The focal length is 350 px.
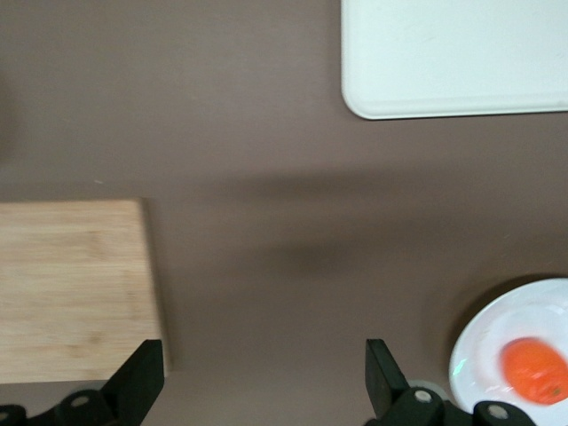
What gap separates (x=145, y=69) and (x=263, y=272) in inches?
10.25

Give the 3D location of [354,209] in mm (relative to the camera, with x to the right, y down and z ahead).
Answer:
(79, -9, 401)

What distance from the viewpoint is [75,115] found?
0.372 m

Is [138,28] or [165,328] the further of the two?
[165,328]

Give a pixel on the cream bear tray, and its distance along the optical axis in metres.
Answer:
[453, 53], 0.357 metres

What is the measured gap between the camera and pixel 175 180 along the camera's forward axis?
0.391 metres

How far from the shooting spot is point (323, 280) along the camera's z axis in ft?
1.389

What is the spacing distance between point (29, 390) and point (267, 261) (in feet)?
1.224

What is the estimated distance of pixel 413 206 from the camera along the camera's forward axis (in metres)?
0.400

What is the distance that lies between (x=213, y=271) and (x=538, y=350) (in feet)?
1.372

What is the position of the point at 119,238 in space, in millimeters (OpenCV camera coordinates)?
(-193, 25, 395)

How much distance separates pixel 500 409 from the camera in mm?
94

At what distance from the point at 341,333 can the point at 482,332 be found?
17.8 centimetres

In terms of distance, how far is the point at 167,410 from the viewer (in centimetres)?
47.2

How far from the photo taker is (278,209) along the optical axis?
400mm

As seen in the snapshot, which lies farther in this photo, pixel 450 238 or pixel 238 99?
pixel 450 238

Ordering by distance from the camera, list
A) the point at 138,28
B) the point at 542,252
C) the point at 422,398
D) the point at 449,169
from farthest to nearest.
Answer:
1. the point at 542,252
2. the point at 449,169
3. the point at 138,28
4. the point at 422,398

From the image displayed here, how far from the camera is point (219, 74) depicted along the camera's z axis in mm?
363
